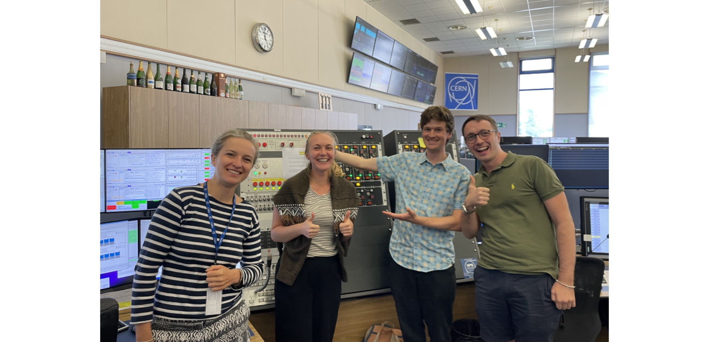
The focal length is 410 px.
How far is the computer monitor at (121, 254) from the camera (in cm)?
182.1
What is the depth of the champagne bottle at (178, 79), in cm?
405.5
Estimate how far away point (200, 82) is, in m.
4.266
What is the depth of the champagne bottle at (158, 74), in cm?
387.5
